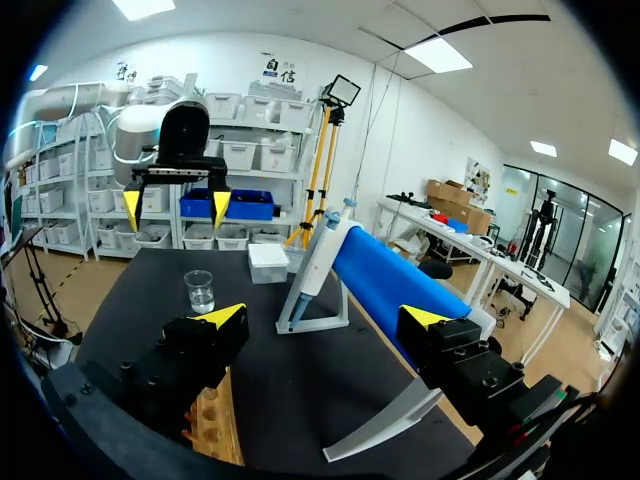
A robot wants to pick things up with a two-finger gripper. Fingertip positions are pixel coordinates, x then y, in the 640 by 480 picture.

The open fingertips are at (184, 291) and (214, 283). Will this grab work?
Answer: Yes

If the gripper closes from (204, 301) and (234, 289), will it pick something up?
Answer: No

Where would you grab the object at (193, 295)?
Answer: [[182, 290], [217, 285]]

